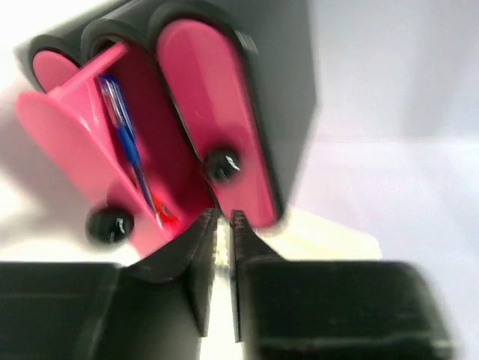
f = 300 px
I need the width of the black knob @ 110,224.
About 2.9 cm, judging by the image.
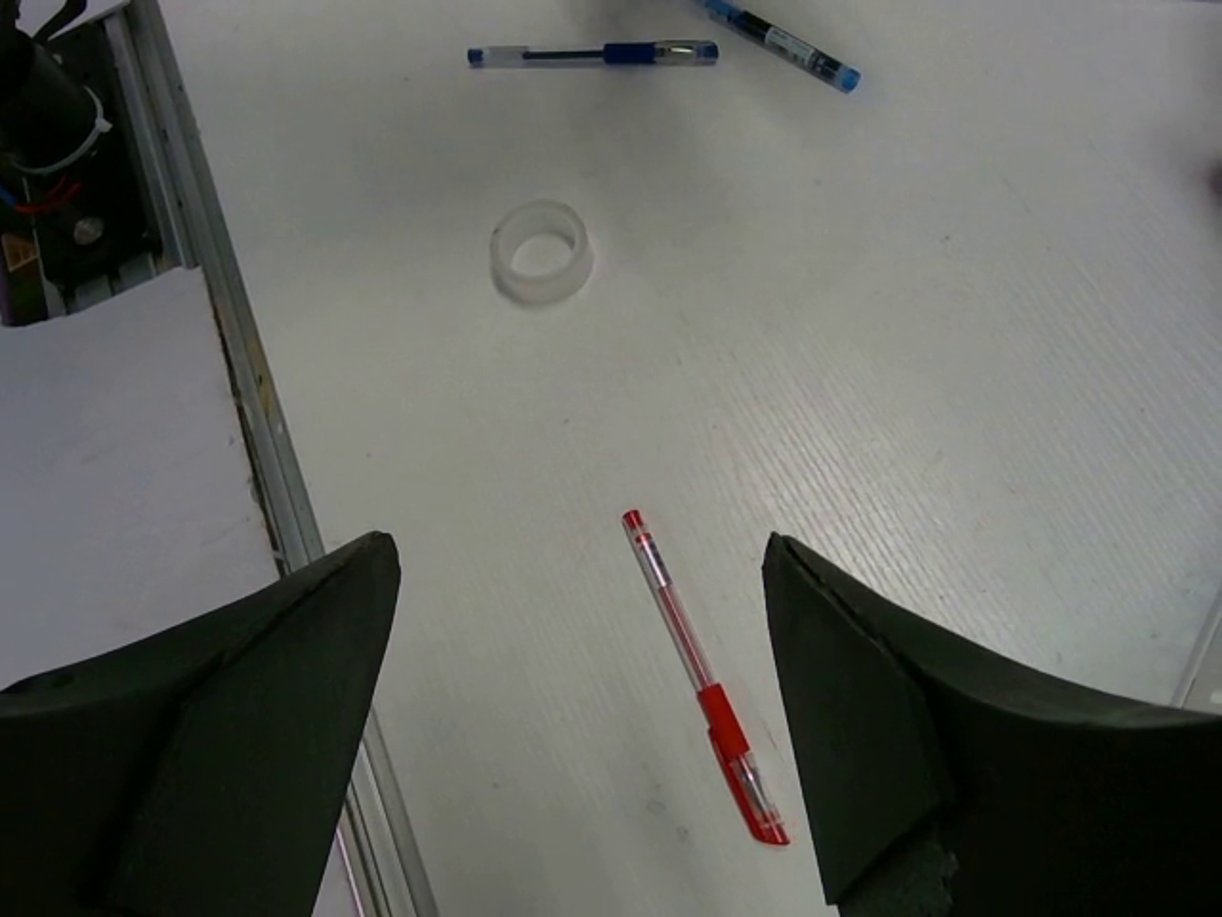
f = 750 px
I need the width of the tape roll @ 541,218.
About 5.2 cm, judging by the image.
